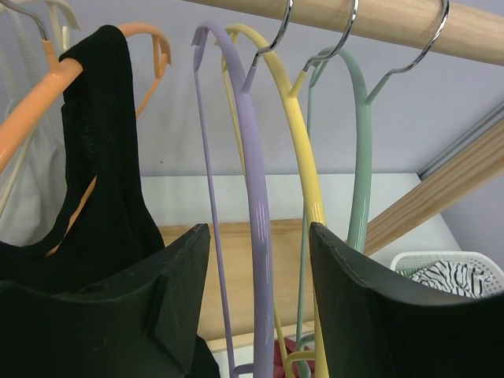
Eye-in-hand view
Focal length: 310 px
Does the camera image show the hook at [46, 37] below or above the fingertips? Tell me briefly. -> In the camera image, the hook at [46, 37] is above the fingertips.
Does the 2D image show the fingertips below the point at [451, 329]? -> No.
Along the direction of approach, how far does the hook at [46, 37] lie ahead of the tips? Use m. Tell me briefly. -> Around 0.07 metres to go.
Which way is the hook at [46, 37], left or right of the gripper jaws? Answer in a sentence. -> It's left for the hook at [46, 37].
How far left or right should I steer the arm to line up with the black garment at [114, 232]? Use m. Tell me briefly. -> Around 0.13 metres left.
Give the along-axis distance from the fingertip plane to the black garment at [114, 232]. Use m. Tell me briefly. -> Looks like 0.06 metres.
